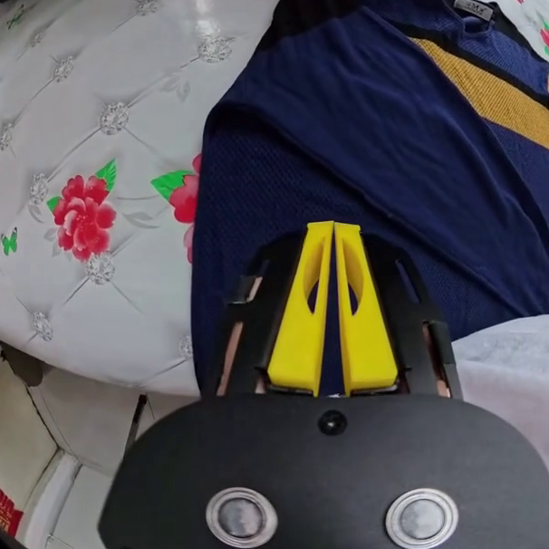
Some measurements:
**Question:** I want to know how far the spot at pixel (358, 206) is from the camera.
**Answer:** 26.1 cm

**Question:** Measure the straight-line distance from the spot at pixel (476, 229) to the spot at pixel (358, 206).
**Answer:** 17.7 cm

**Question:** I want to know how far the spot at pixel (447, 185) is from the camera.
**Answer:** 25.4 cm

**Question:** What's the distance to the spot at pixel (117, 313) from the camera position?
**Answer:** 28.3 cm

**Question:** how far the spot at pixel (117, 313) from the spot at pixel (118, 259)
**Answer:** 6.3 cm

